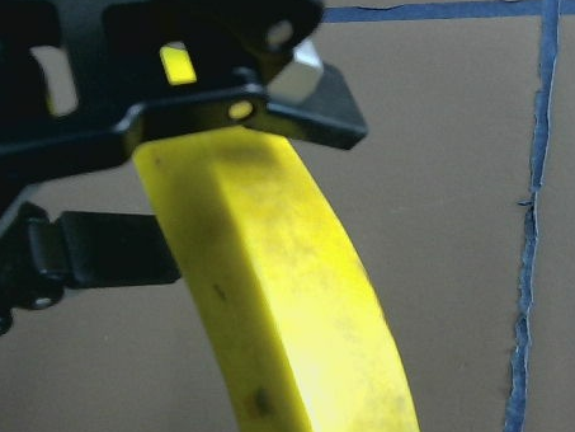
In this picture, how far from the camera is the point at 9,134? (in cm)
8.9
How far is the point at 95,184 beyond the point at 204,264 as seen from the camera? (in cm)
30.3
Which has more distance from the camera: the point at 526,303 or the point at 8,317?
point at 526,303
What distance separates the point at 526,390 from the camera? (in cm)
31.7
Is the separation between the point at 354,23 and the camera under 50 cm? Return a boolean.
True
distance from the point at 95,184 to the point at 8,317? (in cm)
31.2
